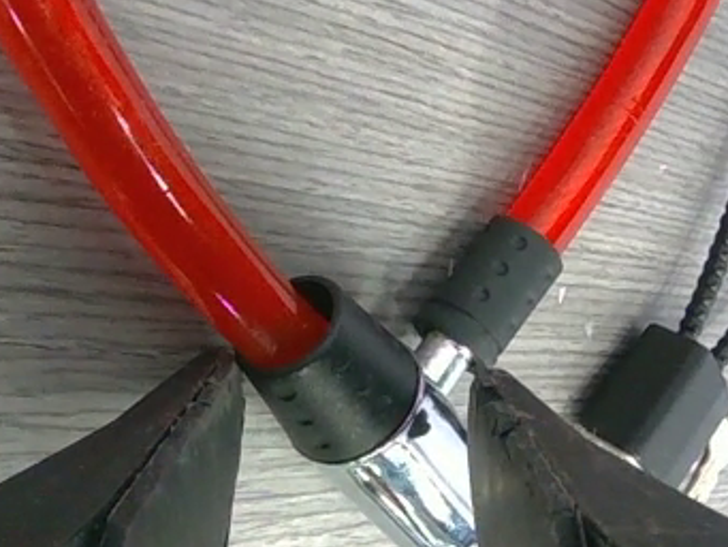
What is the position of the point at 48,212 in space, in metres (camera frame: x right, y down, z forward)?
(-0.043, -0.008, 0.126)

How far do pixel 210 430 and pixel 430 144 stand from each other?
65 mm

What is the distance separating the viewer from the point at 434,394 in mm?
159

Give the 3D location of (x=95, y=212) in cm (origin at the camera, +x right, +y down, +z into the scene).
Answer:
(-3.8, -0.9, 13.0)

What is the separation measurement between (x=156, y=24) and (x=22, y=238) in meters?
0.034

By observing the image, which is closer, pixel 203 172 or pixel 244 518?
pixel 203 172

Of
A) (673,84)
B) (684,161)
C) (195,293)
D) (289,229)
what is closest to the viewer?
(195,293)

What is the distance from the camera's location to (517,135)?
17.4cm

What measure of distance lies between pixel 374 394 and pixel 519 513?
0.045 meters

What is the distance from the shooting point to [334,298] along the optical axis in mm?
143

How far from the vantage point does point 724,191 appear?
222 mm

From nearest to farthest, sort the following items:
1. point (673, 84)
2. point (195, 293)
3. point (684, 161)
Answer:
1. point (195, 293)
2. point (673, 84)
3. point (684, 161)

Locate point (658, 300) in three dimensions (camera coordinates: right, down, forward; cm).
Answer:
(7.1, 0.6, 22.1)

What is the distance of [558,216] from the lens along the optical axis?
0.175m

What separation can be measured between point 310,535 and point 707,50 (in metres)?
0.132

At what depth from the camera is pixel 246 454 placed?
0.161 meters

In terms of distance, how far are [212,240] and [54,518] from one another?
0.169 ft

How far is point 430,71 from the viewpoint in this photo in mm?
157

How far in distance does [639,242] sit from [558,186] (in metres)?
0.044

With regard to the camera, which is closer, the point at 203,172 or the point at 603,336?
the point at 203,172

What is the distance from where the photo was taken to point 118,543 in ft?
0.282

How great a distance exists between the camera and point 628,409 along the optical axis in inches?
8.33
